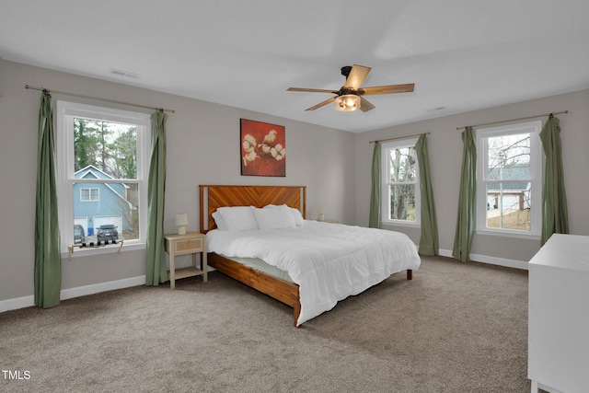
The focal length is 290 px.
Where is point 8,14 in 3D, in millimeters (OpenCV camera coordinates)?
(-2175, -1387, 2180)

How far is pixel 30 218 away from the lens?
3.05m

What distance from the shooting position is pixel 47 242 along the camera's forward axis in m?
3.02

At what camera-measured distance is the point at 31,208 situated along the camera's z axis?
3061mm

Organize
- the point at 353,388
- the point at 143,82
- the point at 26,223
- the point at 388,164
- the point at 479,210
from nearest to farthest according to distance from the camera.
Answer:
the point at 353,388 < the point at 26,223 < the point at 143,82 < the point at 479,210 < the point at 388,164

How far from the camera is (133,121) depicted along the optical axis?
3707mm

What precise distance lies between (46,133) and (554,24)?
15.9 ft

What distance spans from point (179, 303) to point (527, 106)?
551 centimetres

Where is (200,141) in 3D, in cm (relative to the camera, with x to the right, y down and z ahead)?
(-140, -82, 425)

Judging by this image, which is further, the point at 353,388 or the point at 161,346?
the point at 161,346

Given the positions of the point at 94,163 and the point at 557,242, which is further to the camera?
the point at 94,163

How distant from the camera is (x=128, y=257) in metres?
3.67

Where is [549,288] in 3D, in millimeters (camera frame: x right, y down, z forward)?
(1422, 512, 1595)

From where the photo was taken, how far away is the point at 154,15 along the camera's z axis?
221 cm

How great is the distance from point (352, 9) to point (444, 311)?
286 centimetres

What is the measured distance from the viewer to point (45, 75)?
3.12 meters

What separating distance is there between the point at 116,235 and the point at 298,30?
3.22 m

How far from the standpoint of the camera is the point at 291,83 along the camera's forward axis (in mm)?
3596

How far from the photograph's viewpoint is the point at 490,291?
3432mm

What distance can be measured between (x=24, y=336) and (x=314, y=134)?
496 cm

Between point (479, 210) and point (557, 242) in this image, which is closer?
point (557, 242)

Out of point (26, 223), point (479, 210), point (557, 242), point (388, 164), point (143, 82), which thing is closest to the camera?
point (557, 242)

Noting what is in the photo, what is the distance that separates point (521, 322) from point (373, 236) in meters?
1.56
